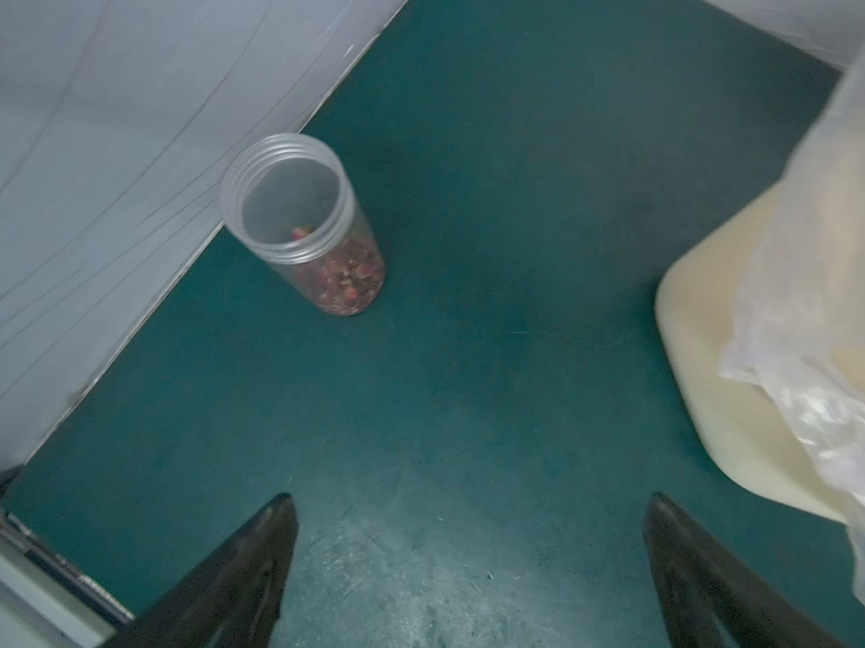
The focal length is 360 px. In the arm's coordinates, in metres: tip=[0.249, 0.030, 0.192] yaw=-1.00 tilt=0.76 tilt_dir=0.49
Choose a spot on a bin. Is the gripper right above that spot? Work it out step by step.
Bin: at (740, 335)
Spot straight below the gripper: (450, 459)
Gap right in the picture ≈ 0.126 m
Gap up in the picture ≈ 0.057 m
Picture right, in the arm's axes = (cos(yaw), sin(yaw)) = (cos(-1.00), sin(-1.00)) = (0.540, -0.841)
Picture up, in the arm's axes = (-sin(yaw), cos(yaw)) = (0.841, 0.540)
Move = gap right × picture right + gap up × picture up = 0.126 × (0.540, -0.841) + 0.057 × (0.841, 0.540) = (0.116, -0.075) m
New position = tip + move = (0.249, 0.030) + (0.116, -0.075) = (0.365, -0.045) m
Distance to move = √(0.116² + (-0.075)²) = 0.138 m
Lined up (within 0.02 m)? 0.138 ≥ 0.02, so no
